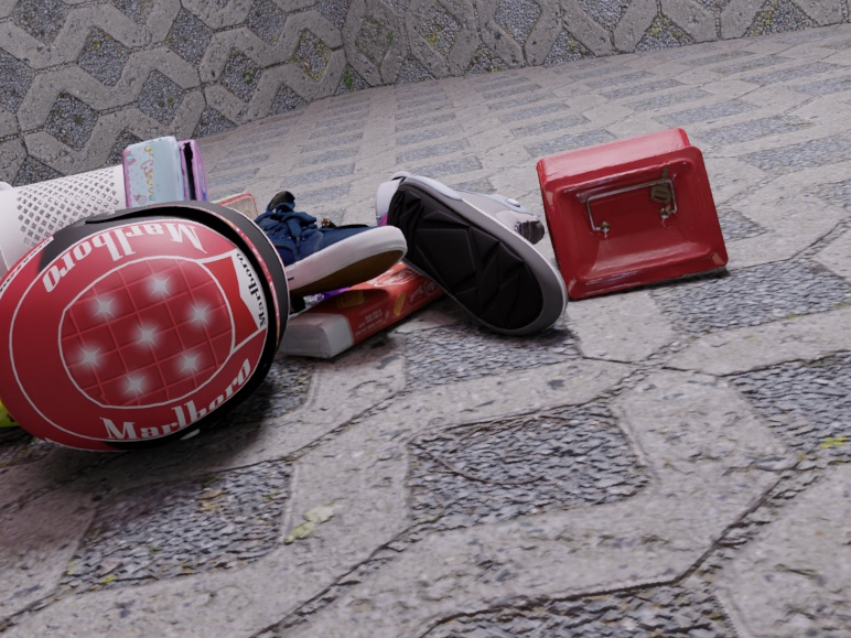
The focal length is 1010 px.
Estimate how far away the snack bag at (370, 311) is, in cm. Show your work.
Edges: (281, 353), (424, 275)
True size ≈ 16.6 cm
Size in the image = √((424 − 281)² + (353 − 275)²) = 163 px
Distance = focal length × true size ÷ size in the image = 1010 × 16.6 ÷ 163 = 102.9 cm
